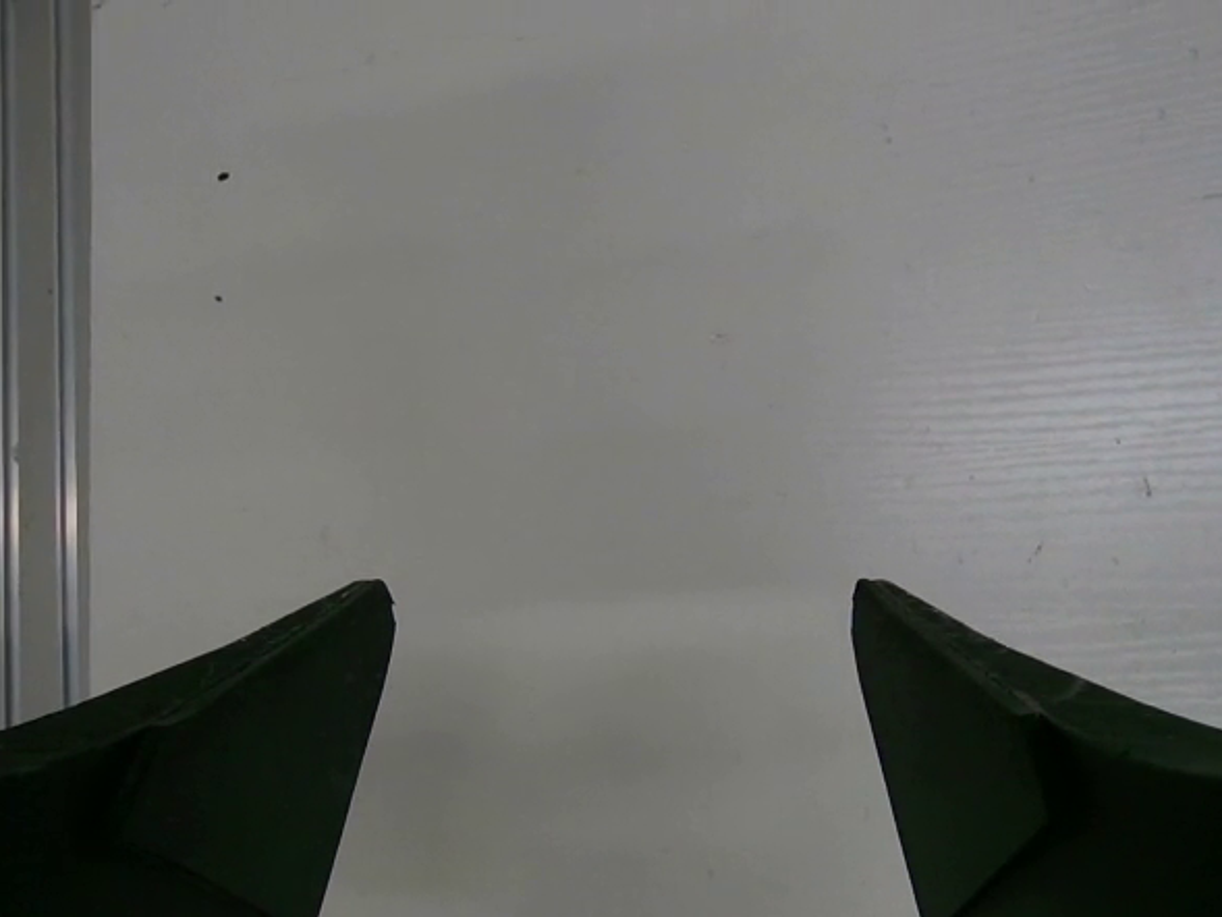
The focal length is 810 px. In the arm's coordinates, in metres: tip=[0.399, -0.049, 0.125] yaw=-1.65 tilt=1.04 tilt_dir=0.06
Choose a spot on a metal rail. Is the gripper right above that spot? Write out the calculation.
Metal rail: pixel (30, 353)
Spot straight below the gripper: (705, 605)
Offset right in the picture ≈ -0.291 m
Offset up in the picture ≈ 0.108 m
Picture right, in the arm's axes = (cos(yaw), sin(yaw)) = (cos(-1.65), sin(-1.65)) = (-0.079, -0.997)
Picture up, in the arm's axes = (-sin(yaw), cos(yaw)) = (0.997, -0.079)
Move = offset right × picture right + offset up × picture up = -0.291 × (-0.079, -0.997) + 0.108 × (0.997, -0.079) = (0.131, 0.282) m
Target = tip + move = (0.399, -0.049) + (0.131, 0.282) = (0.530, 0.233) m
Distance to move = √(0.131² + 0.282²) = 0.311 m
Lined up (within 0.02 m)? 0.311 ≥ 0.02, so no
